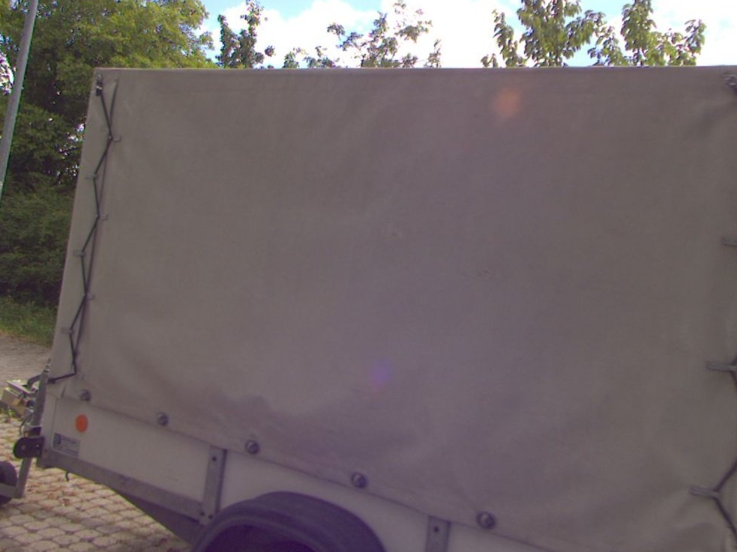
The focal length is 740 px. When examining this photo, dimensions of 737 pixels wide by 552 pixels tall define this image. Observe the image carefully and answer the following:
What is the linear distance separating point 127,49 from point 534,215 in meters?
11.6

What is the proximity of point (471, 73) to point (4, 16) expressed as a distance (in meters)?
12.6

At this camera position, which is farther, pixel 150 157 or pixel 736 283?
pixel 150 157

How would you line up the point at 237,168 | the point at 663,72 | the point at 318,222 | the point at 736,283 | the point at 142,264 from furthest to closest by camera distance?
the point at 142,264 > the point at 237,168 > the point at 318,222 > the point at 663,72 > the point at 736,283

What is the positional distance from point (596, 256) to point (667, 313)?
233 millimetres

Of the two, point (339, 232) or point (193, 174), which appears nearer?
point (339, 232)

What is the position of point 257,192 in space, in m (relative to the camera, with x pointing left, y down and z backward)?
(0.38, -0.28, -2.57)

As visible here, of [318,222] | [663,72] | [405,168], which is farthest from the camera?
[318,222]

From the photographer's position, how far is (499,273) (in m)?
2.07

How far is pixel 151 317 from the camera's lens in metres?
2.75

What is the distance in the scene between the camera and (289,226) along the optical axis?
2.49 meters

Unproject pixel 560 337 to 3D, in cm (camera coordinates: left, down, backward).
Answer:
(-51, 16, -196)

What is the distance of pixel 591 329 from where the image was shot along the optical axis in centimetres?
192

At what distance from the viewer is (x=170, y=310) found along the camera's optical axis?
8.94 ft

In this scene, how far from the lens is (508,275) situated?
6.74 feet

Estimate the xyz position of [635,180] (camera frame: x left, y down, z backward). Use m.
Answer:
(-0.70, -0.24, -1.90)

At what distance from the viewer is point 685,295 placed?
1.82m

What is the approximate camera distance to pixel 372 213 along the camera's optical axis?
2324 mm

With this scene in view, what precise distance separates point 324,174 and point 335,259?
270 millimetres

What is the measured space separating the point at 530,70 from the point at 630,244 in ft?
1.82

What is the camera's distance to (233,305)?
2.58m

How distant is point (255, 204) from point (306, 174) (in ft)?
0.76

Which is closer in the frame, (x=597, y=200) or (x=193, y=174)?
(x=597, y=200)
